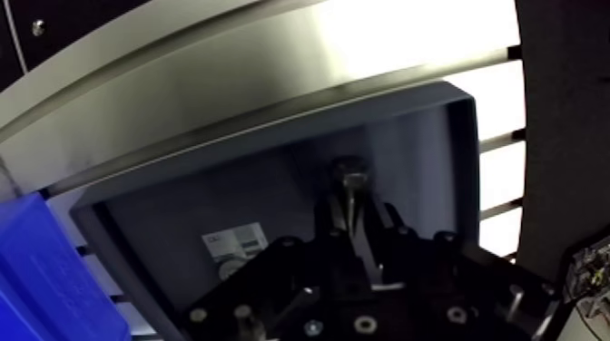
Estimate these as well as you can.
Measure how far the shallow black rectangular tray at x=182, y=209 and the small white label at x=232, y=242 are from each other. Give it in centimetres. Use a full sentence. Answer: The segment joining the shallow black rectangular tray at x=182, y=209 and the small white label at x=232, y=242 has a length of 3.5 cm.
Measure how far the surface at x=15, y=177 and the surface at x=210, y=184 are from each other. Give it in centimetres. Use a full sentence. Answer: The segment joining the surface at x=15, y=177 and the surface at x=210, y=184 has a length of 14.7 cm.
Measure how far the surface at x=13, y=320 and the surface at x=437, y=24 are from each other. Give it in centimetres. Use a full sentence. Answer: The segment joining the surface at x=13, y=320 and the surface at x=437, y=24 has a length of 36.3 cm.
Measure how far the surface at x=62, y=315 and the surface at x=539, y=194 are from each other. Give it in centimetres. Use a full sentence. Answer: The segment joining the surface at x=62, y=315 and the surface at x=539, y=194 has a length of 172.5 cm.
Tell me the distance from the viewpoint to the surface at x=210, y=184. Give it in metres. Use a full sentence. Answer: The z-distance from the camera to the surface at x=210, y=184 is 0.180 m.
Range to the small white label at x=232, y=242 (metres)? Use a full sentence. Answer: The small white label at x=232, y=242 is at a depth of 0.197 m.
